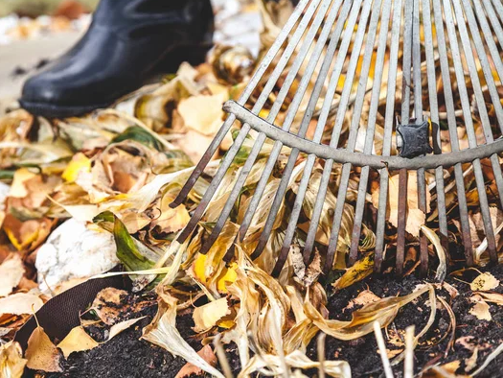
Q1. dist the white stone at 74,254 to pixel 143,62?
A1. 33.6cm

Q2. camera to the brown dry leaf at 411,203 distance pls
A2. 84.9cm

Q3. Distance of the white stone at 74,254 from the lens?
A3. 93.0cm

